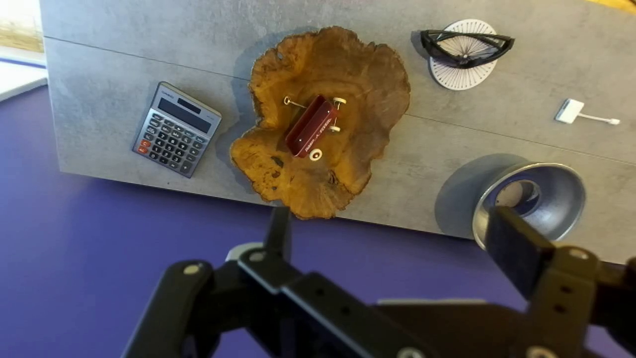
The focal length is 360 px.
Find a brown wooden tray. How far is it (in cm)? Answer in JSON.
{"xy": [328, 186], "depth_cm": 62.6}
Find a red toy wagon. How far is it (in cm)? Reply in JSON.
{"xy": [312, 127], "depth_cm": 54.9}
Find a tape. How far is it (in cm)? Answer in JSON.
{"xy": [529, 206], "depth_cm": 68.5}
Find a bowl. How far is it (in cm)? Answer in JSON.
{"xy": [563, 215], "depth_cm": 65.9}
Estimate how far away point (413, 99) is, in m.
0.594
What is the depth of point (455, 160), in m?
0.652
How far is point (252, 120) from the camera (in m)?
0.598
